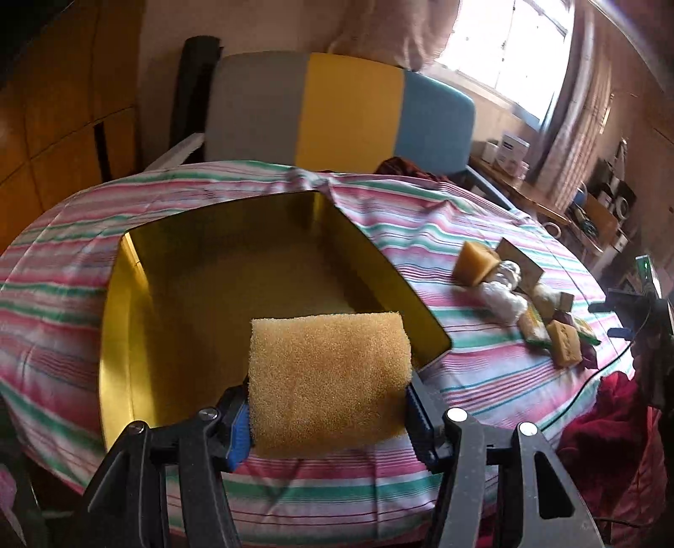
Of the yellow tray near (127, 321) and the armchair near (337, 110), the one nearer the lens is the yellow tray.
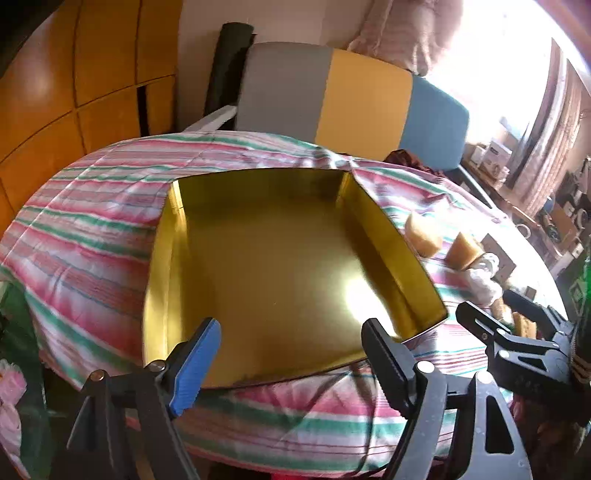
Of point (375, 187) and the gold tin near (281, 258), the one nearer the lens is the gold tin near (281, 258).
